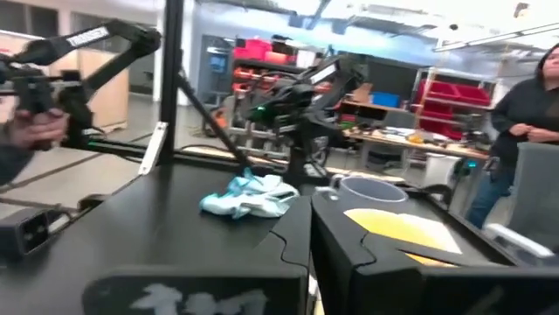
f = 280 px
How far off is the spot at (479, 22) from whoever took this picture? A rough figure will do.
406 centimetres
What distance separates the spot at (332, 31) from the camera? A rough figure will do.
449 centimetres
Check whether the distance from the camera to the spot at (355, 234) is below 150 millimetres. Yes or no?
Yes
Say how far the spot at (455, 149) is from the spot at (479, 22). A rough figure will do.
291 centimetres
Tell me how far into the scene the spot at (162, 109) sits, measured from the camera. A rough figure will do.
70 centimetres
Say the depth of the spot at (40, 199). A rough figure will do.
192 centimetres
